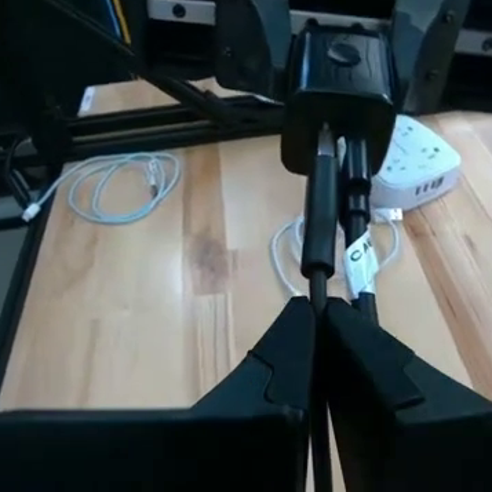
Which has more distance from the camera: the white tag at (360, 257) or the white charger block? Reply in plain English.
It would be the white charger block.
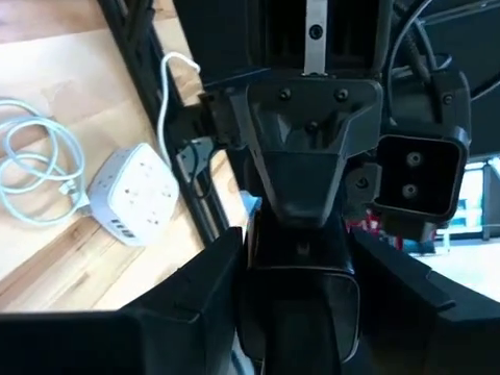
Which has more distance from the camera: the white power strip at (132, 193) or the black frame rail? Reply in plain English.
It would be the black frame rail.
